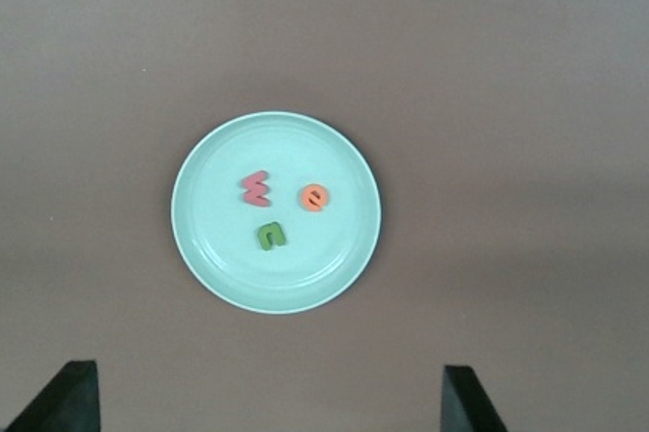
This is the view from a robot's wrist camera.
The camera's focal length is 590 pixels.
How far ahead of your fingertips is the blue plate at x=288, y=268, counting only the way the gripper faces, in millimetres? Roughly is fine.
Answer: Around 417 millimeters.
is it lined up with the blue plate within 40 millimeters or not
Return a boolean.
Answer: False
